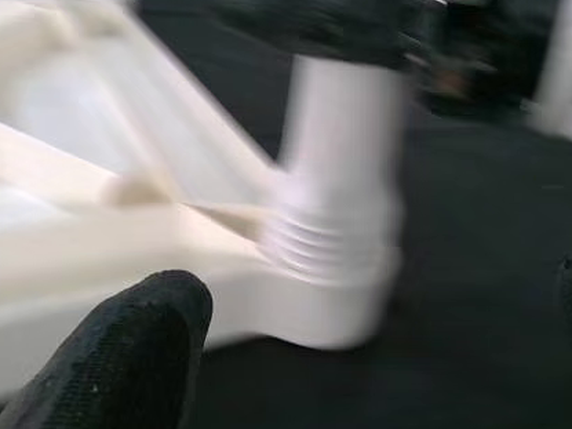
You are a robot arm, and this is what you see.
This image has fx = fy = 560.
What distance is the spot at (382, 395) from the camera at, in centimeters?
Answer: 21.8 cm
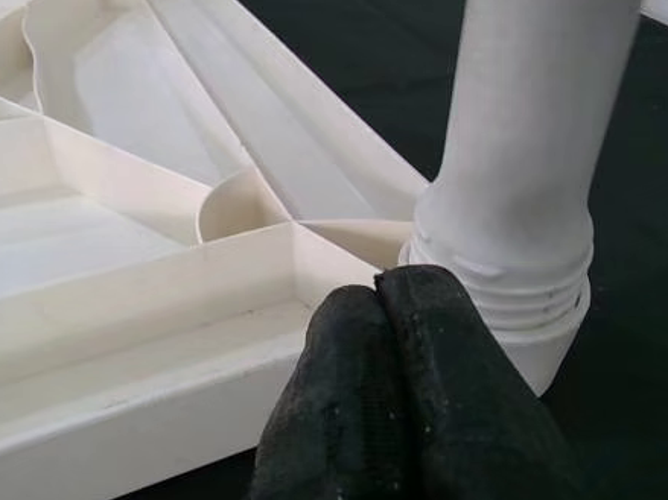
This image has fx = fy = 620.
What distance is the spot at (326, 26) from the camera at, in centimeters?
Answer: 44.0 cm
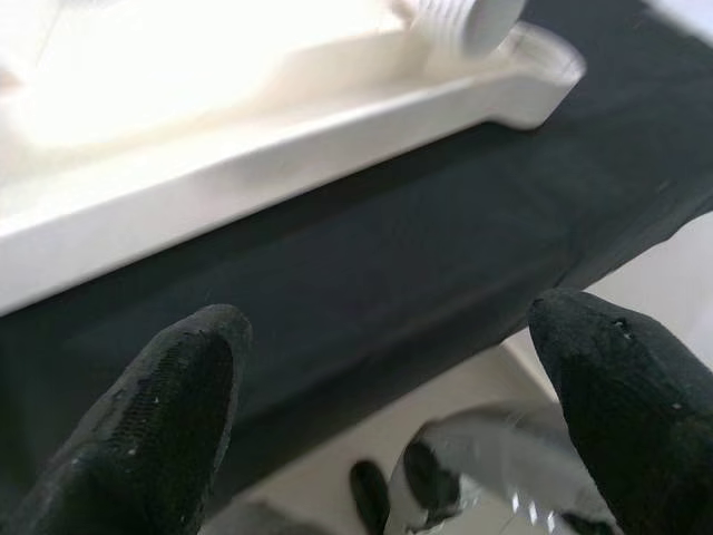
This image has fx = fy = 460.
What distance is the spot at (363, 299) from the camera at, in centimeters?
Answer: 21.3 cm
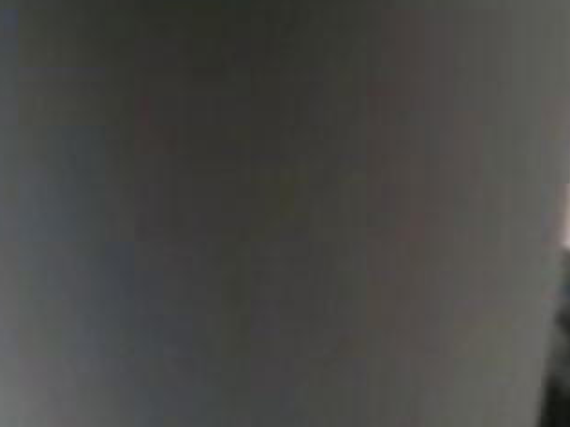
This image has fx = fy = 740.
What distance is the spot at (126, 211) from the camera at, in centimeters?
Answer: 4.3 cm
